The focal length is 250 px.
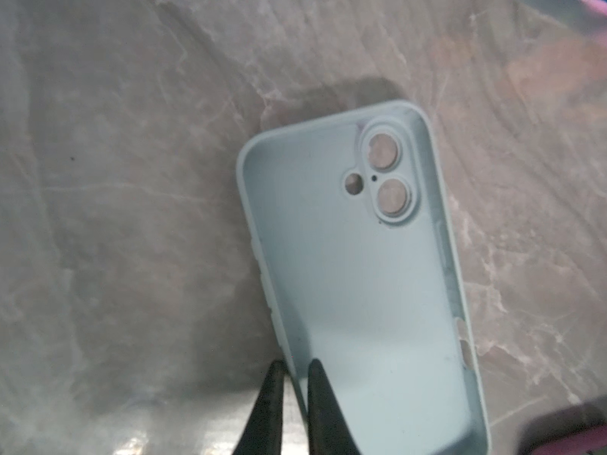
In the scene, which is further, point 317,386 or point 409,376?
point 409,376

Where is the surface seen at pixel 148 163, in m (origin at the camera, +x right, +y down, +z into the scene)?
(-0.054, -0.021, 0.086)

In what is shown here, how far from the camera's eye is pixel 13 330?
0.256 ft

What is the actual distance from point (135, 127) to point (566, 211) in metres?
0.196

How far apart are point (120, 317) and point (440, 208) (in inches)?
5.08

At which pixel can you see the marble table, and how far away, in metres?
[105,196], 0.084 metres

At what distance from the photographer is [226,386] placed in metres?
0.093

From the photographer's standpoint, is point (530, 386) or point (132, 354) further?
point (530, 386)

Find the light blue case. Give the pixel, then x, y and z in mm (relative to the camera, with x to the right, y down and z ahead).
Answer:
(361, 295), at (23, 26, 103)

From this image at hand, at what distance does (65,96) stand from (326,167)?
0.090 metres

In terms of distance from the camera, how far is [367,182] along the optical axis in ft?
0.337

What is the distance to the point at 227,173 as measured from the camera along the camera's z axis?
9.2cm

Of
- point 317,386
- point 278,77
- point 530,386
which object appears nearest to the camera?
point 317,386

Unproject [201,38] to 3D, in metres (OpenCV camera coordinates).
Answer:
(-0.037, -0.063, 0.090)

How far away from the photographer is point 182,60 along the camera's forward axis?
0.291 feet

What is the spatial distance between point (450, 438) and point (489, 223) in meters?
0.094

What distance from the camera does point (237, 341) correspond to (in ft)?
0.309

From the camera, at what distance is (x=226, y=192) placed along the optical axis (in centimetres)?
9.2

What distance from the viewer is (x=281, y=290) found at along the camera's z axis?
9.6cm
